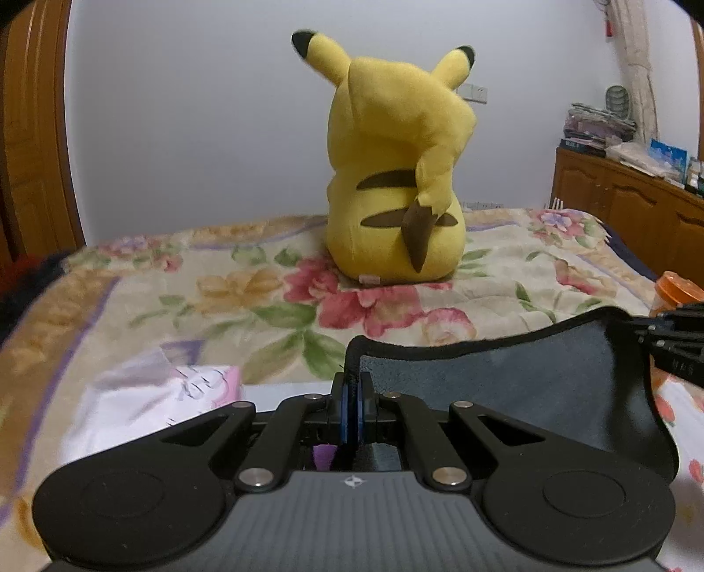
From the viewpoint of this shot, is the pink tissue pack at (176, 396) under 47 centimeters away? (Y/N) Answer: Y
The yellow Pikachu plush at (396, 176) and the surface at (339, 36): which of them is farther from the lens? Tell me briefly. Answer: The surface at (339, 36), by depth.
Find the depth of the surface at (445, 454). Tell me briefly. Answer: Somewhere near 6.6 centimeters.
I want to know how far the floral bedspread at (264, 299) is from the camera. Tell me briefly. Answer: Somewhere near 48.3 centimeters.
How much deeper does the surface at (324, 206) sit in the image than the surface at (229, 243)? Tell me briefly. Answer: 81.7 centimeters.
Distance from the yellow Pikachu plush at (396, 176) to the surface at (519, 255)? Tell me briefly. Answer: ~34.6 centimeters
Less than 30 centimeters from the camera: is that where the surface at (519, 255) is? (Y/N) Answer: N
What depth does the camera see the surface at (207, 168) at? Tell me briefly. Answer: 128.1 centimeters from the camera.
